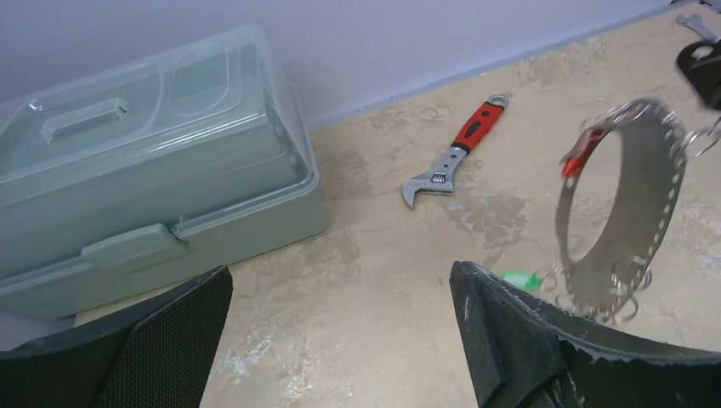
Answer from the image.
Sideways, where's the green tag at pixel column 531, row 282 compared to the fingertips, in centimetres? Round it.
19 centimetres right
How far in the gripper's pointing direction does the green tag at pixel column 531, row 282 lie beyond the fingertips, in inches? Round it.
5 inches
